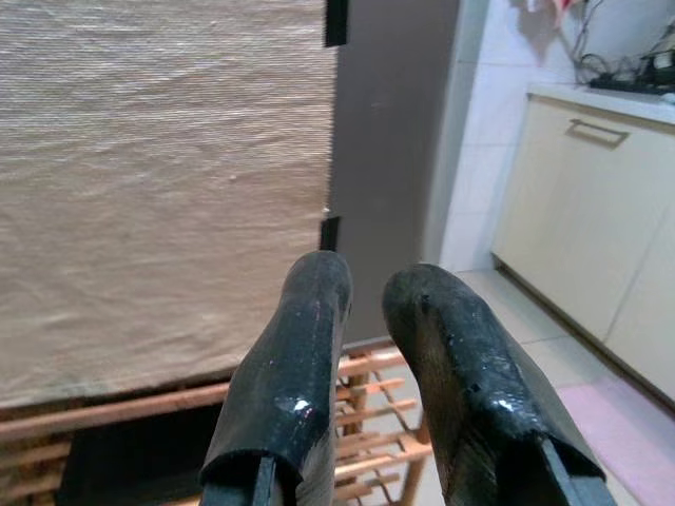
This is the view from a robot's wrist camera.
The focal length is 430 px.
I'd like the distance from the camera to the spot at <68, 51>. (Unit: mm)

Around 245 mm.

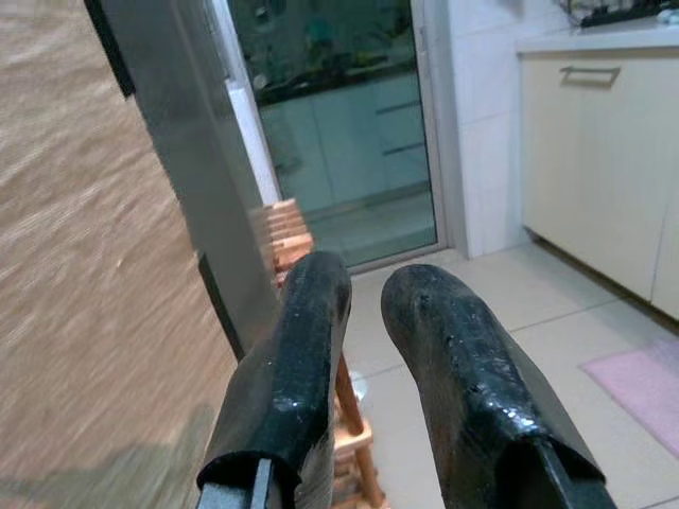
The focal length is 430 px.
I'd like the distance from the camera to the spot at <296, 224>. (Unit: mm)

Around 798 mm.

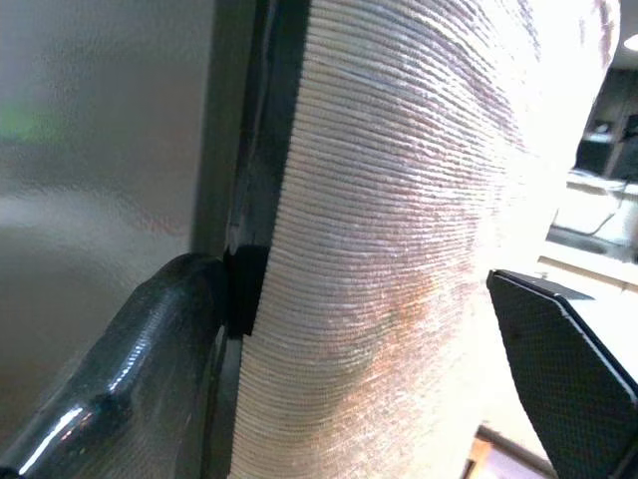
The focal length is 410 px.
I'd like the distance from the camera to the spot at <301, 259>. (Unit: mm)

Around 84 mm.

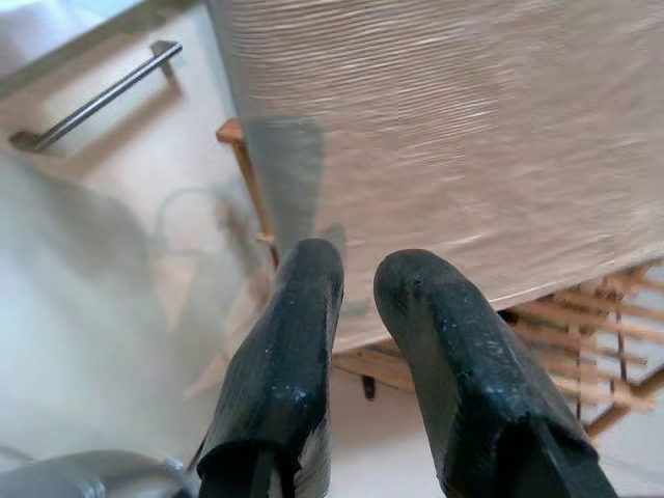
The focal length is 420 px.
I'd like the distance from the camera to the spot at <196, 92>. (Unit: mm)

Around 508 mm.

